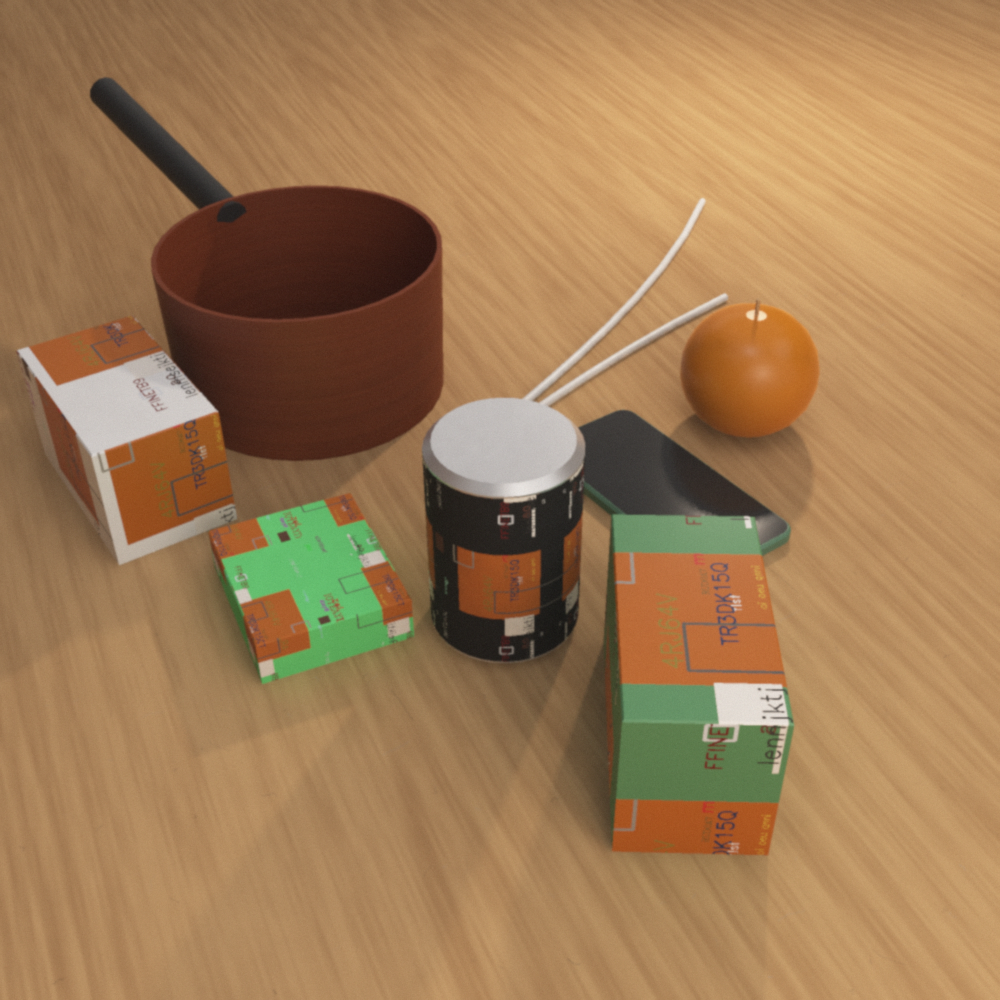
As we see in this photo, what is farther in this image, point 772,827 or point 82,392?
point 82,392

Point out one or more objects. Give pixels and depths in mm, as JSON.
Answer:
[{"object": "box", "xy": [310, 587], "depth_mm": 626}, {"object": "pot", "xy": [295, 274], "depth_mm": 854}]

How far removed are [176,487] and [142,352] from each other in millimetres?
87

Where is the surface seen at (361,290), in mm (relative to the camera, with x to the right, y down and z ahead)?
(-93, -140, 859)

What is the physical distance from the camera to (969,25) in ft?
4.367

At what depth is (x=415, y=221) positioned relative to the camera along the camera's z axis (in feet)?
2.615

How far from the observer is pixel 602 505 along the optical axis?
0.710 metres

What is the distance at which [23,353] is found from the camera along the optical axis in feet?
2.325

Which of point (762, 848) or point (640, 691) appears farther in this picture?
point (762, 848)

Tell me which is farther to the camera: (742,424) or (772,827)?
(742,424)

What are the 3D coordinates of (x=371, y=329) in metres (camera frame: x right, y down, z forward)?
(-0.071, -0.094, 0.710)

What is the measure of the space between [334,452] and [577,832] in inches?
11.67

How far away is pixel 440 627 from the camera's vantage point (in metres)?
0.625

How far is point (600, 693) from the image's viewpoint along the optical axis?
1.989 ft

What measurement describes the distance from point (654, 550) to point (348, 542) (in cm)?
17.1

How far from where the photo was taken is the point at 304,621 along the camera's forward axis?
1.994ft

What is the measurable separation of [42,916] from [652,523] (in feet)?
0.992

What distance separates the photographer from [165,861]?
534 mm
